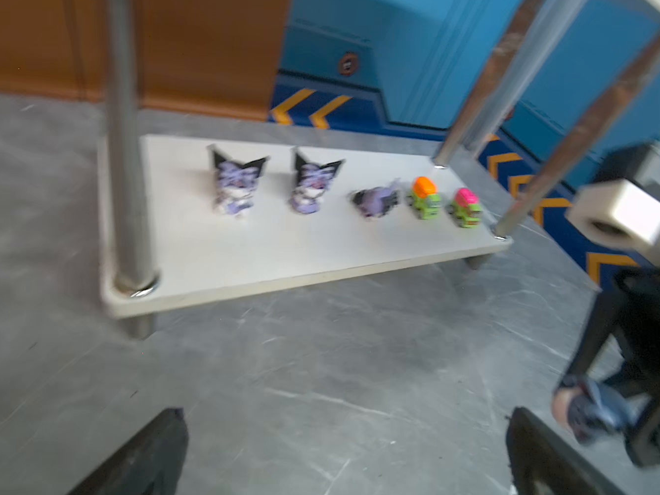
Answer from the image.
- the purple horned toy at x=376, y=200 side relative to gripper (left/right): Right
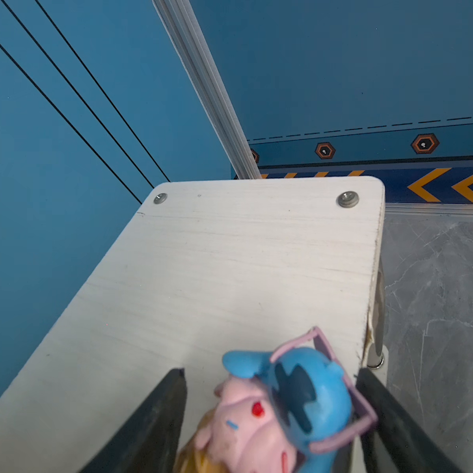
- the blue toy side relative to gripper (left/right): Right
